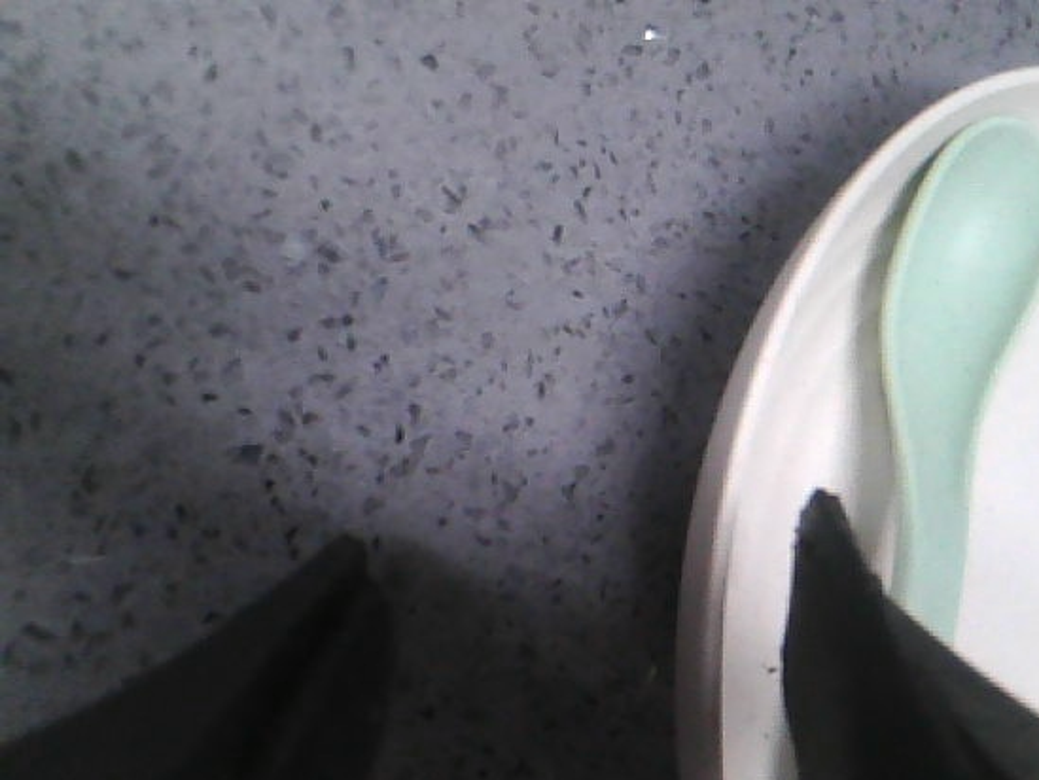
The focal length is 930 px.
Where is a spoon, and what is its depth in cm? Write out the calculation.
Location: (956, 360)
Edges: (899, 538), (1007, 118)
Span in the image = √((1007 − 899)² + (538 − 118)²) = 434 px
Real span ≈ 8.1 cm
Distance = focal length × real span / span in the image = 930 × 8.1 / 434 = 17.4 cm
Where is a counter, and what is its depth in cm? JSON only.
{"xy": [341, 286], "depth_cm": 13.5}
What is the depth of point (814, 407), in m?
0.167
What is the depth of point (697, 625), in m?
0.132
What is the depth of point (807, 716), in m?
0.108
